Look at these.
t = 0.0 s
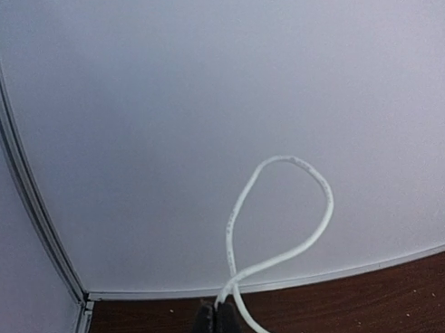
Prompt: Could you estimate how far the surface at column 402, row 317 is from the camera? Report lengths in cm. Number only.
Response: 60.2

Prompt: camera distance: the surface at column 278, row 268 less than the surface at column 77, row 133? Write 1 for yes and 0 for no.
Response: 0

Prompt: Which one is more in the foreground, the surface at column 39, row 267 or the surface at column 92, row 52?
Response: surface at column 92, row 52

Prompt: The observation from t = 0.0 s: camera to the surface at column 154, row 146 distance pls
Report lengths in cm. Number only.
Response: 52.7

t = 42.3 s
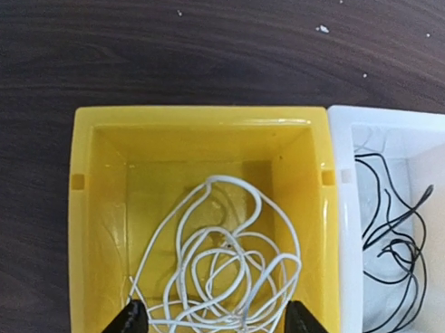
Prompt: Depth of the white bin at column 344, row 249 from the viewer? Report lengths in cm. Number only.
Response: 12.8

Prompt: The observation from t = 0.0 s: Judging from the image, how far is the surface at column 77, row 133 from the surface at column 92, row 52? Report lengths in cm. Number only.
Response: 15.0

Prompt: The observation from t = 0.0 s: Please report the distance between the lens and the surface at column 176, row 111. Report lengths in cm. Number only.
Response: 49.8

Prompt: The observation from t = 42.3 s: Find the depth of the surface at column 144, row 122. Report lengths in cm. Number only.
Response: 13.2

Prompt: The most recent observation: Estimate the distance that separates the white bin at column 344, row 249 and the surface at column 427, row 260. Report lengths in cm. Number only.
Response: 12.7

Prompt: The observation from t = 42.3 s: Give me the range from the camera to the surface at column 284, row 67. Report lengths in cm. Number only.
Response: 23.2

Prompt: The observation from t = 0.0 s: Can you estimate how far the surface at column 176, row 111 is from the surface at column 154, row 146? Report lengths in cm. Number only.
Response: 7.7

